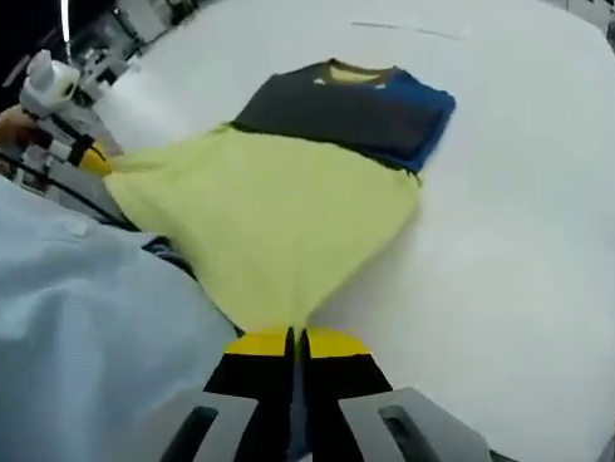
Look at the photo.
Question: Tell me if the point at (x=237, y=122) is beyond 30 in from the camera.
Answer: Nope.

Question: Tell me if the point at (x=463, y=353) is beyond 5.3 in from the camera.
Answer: Yep.

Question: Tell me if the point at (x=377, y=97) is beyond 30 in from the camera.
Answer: Nope.

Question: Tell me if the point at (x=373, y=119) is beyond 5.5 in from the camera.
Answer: Yep.

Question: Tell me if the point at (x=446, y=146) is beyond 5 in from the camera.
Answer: Yep.

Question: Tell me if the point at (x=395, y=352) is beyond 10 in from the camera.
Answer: Nope.

